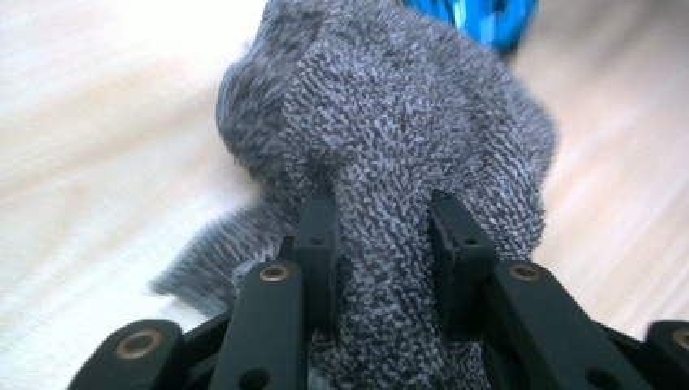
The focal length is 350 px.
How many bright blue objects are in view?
One
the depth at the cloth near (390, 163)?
9.1cm.
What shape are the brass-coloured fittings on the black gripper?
Round
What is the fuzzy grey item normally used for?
Wiping or drying things
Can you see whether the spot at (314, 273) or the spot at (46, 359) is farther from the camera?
The spot at (46, 359).
